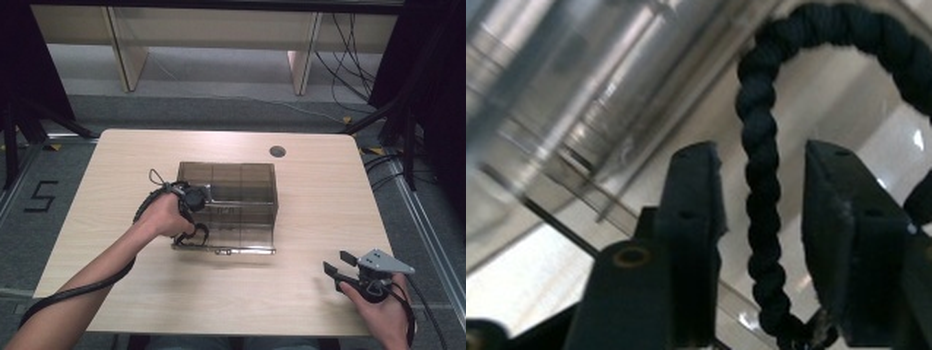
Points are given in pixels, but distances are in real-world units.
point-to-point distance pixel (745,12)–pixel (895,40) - 2.2 inches
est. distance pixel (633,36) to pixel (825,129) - 2.5 inches
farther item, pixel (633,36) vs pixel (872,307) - Pixel (633,36)
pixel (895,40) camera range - 3.7 inches
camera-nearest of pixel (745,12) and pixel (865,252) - Pixel (865,252)
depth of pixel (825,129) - 5.6 inches
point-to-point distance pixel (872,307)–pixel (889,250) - 0.4 inches
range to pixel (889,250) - 2.7 inches
